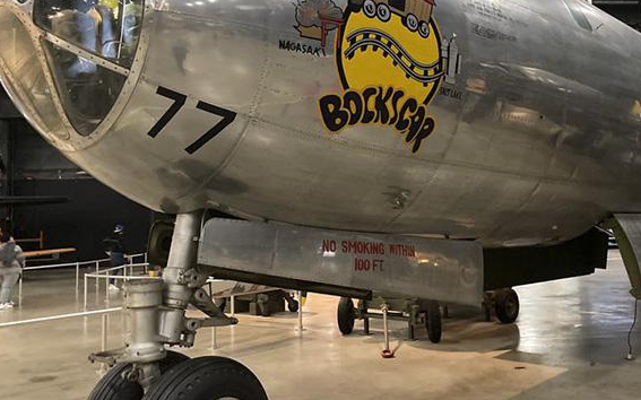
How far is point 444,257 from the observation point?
4.71 m

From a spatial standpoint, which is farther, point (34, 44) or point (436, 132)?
point (436, 132)

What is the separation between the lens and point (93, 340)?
34.4ft

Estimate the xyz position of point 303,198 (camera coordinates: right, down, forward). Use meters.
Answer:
(-0.10, -0.01, 4.05)

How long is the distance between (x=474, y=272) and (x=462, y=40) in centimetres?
177

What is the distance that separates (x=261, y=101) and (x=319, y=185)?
2.31ft

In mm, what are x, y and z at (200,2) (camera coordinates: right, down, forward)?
(-631, -1047, 3388)

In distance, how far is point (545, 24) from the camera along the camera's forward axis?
4.88 meters

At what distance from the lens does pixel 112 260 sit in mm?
17806

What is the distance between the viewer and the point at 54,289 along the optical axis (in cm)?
1761

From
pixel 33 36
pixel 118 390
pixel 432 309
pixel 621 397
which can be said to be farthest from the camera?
pixel 432 309

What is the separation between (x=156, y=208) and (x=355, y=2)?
1.86 meters

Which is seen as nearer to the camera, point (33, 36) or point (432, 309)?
point (33, 36)

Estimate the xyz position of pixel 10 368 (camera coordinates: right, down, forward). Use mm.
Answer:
(-3940, 2152, 8773)

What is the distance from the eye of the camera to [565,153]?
510 centimetres

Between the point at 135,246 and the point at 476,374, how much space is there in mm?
17437

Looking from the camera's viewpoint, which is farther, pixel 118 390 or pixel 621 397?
pixel 621 397

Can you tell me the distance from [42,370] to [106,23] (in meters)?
6.55

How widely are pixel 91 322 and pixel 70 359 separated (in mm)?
3189

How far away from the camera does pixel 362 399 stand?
6.44 m

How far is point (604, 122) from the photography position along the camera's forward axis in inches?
212

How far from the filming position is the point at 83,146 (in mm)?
3693

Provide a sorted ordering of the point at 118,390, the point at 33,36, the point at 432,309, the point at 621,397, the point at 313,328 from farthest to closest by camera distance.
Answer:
the point at 313,328 > the point at 432,309 > the point at 621,397 > the point at 118,390 > the point at 33,36
